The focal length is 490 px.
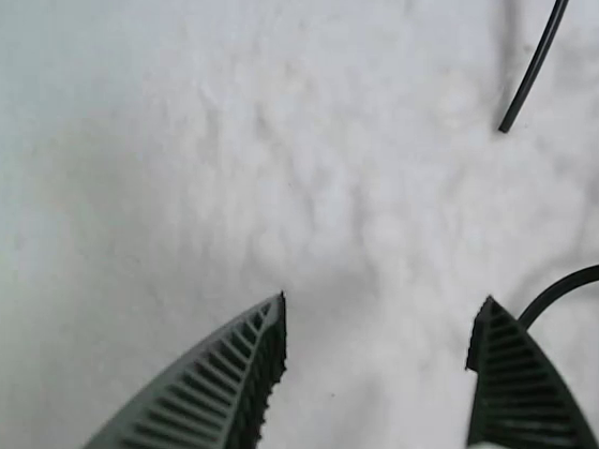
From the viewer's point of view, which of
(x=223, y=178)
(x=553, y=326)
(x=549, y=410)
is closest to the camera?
(x=549, y=410)

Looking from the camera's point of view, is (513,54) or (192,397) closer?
(192,397)

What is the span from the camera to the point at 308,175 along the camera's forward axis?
160 mm

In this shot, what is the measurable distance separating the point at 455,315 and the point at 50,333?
0.13 m

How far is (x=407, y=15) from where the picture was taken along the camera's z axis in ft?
0.53

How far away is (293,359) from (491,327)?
2.65 inches

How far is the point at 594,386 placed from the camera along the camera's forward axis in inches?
5.50

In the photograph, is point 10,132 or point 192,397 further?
point 10,132

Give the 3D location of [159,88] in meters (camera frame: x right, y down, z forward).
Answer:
(-0.050, -0.048, 0.173)

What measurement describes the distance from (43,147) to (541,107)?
170 millimetres

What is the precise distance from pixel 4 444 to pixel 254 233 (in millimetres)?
110

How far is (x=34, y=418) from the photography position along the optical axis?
16.5cm

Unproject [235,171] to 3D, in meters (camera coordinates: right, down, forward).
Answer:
(-0.022, -0.018, 0.165)

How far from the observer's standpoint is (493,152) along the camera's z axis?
15.1 centimetres

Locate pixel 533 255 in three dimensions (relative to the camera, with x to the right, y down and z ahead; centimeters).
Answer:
(7.0, 0.9, 14.6)

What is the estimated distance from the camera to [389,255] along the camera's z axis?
0.15m

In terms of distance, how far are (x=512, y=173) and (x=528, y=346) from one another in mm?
67

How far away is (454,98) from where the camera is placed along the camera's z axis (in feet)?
0.51

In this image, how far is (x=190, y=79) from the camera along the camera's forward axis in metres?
0.17

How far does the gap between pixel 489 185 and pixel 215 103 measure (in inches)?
3.71

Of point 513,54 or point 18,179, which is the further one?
point 18,179

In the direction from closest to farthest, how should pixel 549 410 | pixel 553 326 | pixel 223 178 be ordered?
pixel 549 410
pixel 553 326
pixel 223 178

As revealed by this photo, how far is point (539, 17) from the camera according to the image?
0.502ft
